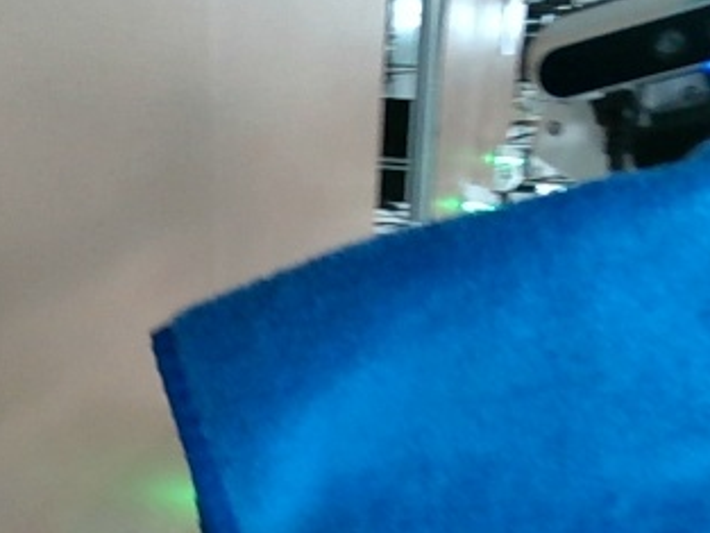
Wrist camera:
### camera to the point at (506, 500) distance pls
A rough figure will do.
8 in

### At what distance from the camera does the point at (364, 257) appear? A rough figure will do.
8 in

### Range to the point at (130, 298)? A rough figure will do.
30 in

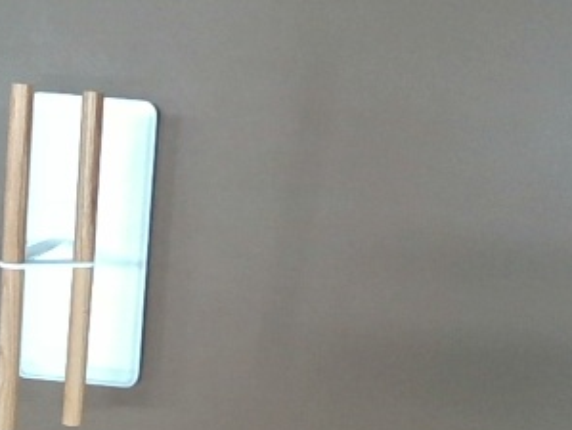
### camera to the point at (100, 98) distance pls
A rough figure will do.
20 in

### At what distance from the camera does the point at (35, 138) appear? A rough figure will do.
24 in

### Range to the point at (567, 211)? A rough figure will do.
25 in

